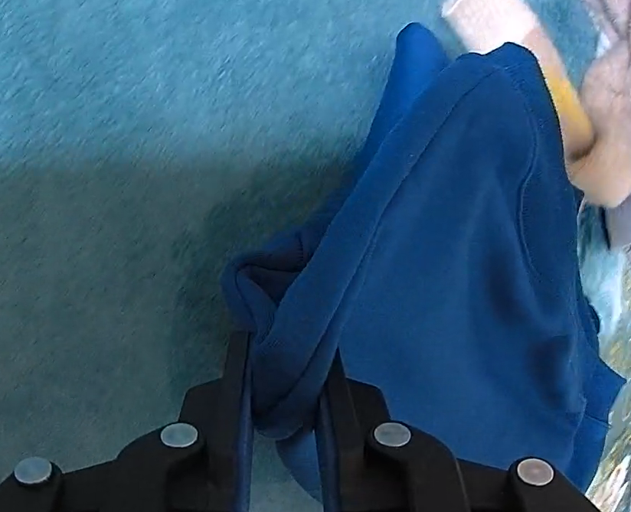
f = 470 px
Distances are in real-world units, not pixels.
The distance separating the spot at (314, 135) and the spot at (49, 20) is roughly 12.8 centimeters.
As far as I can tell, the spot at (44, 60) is 14.4 centimeters from the camera.
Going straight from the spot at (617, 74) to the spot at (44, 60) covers 41.0 centimeters.
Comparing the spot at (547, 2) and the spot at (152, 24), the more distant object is the spot at (547, 2).
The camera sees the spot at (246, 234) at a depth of 20.3 centimeters.
